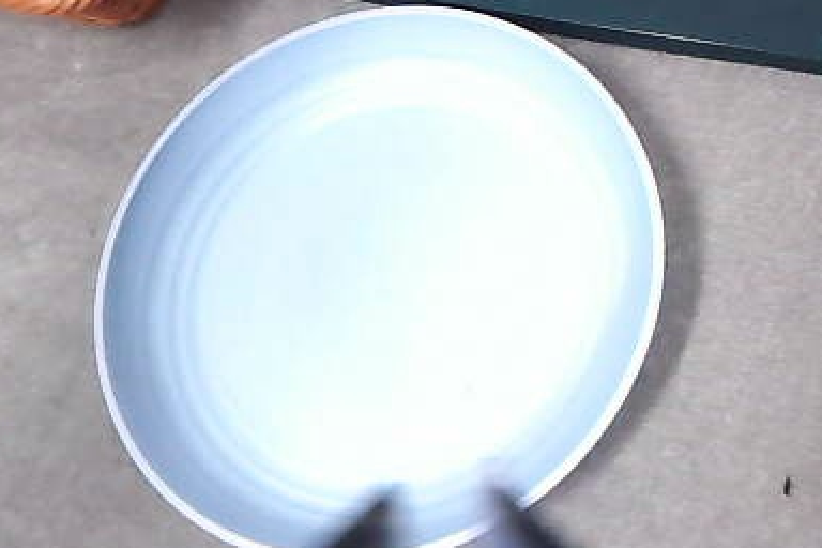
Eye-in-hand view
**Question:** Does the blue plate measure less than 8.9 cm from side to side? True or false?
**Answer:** False

